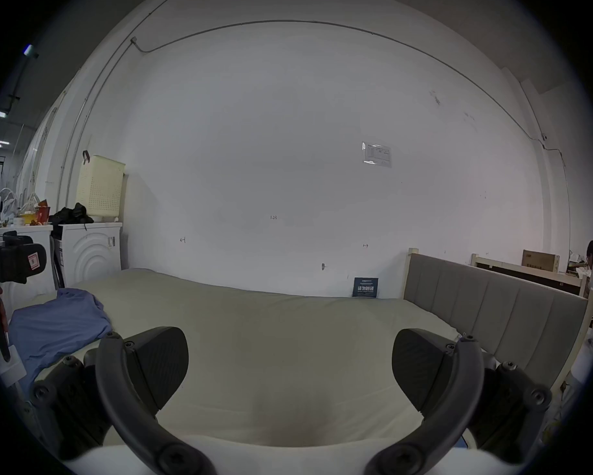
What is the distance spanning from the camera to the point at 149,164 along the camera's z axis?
1.094 m

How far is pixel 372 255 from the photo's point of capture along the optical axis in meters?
1.160

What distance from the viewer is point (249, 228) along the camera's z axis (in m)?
1.136

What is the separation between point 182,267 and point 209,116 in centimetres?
113.7

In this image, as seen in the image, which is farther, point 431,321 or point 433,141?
point 433,141

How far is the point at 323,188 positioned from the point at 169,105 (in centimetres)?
152.7

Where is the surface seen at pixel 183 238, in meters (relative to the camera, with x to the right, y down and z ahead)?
(-0.789, 0.005, 1.131)

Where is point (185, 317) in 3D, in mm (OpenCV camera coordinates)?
(-456, 330, 624)

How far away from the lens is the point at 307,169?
3.689 ft

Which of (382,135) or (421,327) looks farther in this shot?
(382,135)

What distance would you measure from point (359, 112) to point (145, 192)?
5.769ft

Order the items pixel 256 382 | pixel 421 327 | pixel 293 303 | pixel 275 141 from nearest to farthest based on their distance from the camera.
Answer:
pixel 256 382 < pixel 421 327 < pixel 293 303 < pixel 275 141

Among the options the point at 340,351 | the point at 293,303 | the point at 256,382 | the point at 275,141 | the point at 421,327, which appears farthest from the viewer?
the point at 275,141

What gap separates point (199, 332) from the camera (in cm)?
55.0

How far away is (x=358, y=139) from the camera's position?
111.9 centimetres

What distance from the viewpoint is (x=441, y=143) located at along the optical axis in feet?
3.701

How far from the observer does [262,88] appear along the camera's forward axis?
108.1 cm

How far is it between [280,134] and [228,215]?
0.640 meters

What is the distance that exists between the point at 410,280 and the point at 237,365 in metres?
1.091

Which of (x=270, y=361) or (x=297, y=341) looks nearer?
(x=270, y=361)

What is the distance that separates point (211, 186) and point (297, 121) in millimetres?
730

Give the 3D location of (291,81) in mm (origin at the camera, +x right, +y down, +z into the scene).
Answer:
(-28, -1202, 1082)

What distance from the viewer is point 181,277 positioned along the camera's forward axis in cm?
114.4
